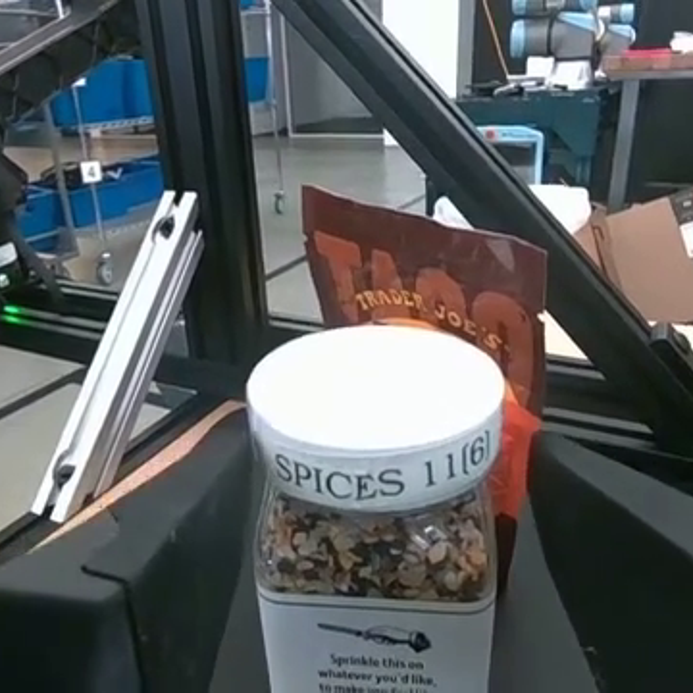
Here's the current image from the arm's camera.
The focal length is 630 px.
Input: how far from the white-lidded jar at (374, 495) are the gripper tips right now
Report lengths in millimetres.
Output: about 17 millimetres
